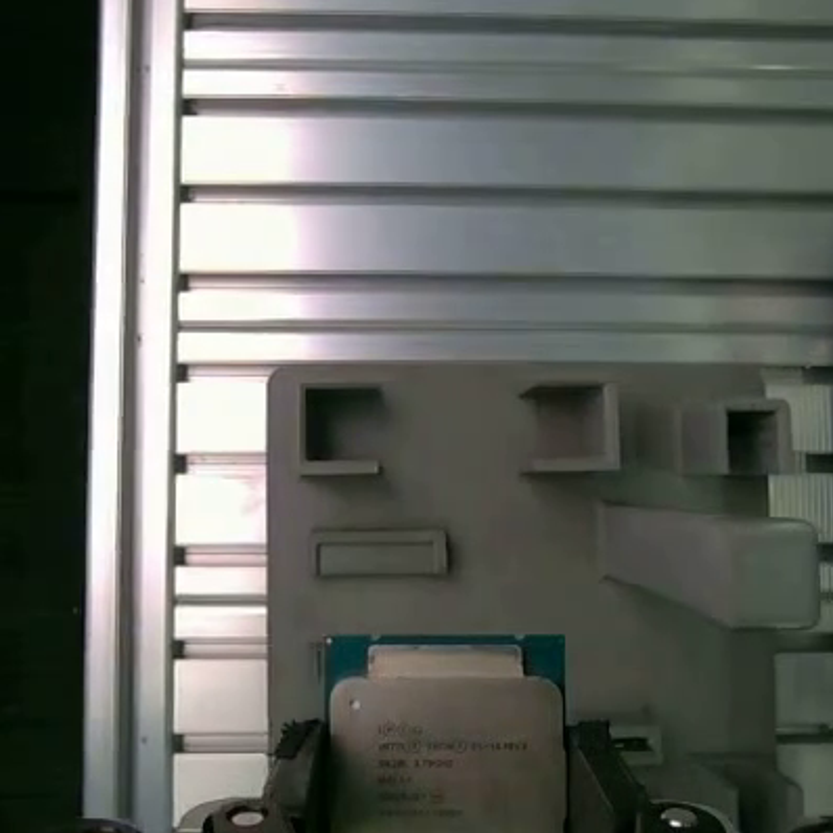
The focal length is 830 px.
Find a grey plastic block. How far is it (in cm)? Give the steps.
Position in the image: (744, 572)
Edges: (706, 616), (714, 516)
Apparent size = √((714 − 706)² + (616 − 516)²) = 100 px
True size ≈ 2.7 cm
Distance = focal length × true size / apparent size = 830 × 2.7 / 100 = 22.4 cm
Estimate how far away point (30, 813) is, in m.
1.143
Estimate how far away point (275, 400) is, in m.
0.357
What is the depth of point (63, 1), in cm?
120.6
